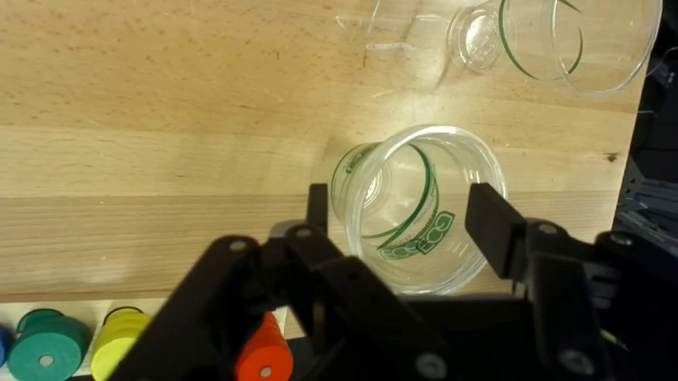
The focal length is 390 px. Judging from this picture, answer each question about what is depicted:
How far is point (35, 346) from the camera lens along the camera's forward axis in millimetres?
224

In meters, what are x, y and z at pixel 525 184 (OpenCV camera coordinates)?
(0.170, -0.007, 0.358)

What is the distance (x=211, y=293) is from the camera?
92mm

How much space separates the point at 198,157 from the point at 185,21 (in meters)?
0.086

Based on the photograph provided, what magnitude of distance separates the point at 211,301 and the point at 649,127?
214.2cm

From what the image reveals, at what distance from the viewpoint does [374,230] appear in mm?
302

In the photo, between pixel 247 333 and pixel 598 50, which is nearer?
pixel 247 333

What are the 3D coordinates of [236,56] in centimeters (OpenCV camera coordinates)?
(-6.9, -9.0, 25.8)

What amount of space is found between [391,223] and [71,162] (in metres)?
0.221

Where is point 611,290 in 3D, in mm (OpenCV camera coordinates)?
(81, 30, 116)

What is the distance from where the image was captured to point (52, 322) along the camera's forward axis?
0.236 m

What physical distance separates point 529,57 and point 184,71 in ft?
0.922

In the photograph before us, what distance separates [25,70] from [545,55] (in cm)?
38.5

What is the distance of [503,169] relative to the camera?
1.140ft

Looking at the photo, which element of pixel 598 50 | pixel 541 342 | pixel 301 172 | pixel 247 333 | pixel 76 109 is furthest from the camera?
pixel 598 50

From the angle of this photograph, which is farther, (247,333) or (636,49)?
(636,49)

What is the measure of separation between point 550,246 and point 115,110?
0.246 m

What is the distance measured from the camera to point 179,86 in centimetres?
25.0

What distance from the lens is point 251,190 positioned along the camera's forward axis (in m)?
0.276

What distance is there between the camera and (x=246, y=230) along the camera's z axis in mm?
279

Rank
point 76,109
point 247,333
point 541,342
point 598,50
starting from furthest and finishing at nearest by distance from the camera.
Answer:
1. point 598,50
2. point 76,109
3. point 247,333
4. point 541,342

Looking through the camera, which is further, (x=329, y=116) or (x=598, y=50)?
(x=598, y=50)

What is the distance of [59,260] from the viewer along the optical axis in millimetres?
243
